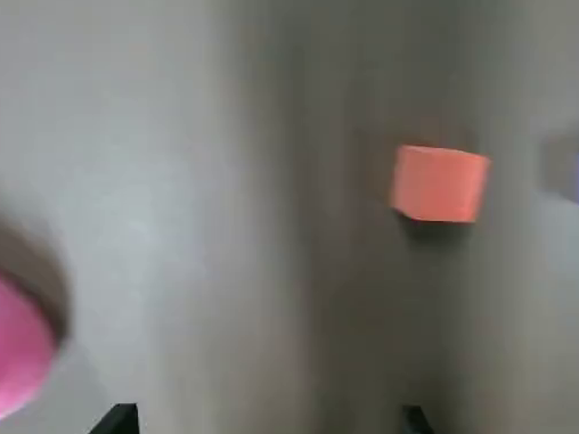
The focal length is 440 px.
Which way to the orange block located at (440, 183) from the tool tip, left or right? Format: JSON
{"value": "right"}
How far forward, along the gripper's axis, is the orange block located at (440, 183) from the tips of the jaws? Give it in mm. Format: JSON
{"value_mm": 270}
